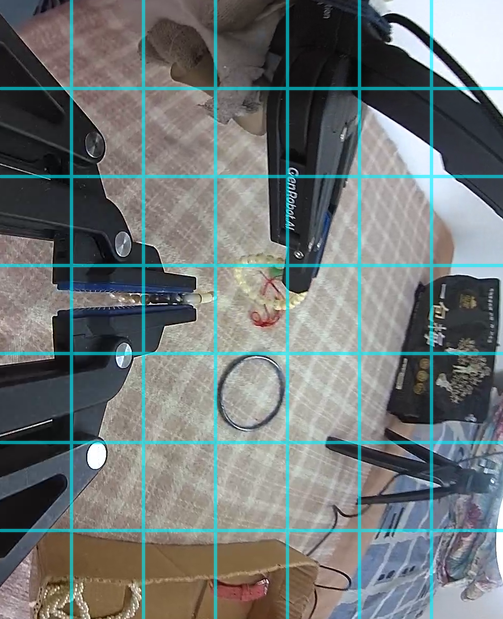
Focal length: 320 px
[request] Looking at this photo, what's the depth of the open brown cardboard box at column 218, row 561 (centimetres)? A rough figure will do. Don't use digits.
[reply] Twenty centimetres.
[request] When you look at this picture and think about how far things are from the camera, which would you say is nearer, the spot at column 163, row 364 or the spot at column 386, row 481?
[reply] The spot at column 163, row 364.
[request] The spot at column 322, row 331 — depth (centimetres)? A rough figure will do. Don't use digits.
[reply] Thirty-four centimetres.
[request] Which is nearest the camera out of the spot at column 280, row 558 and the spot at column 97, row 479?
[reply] The spot at column 97, row 479.
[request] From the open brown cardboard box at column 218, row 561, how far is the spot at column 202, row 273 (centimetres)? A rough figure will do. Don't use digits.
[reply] Twenty-four centimetres.
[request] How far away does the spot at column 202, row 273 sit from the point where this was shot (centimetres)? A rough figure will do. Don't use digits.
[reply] Twenty-six centimetres.
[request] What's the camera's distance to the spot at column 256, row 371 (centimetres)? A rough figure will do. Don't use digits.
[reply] Twenty-eight centimetres.
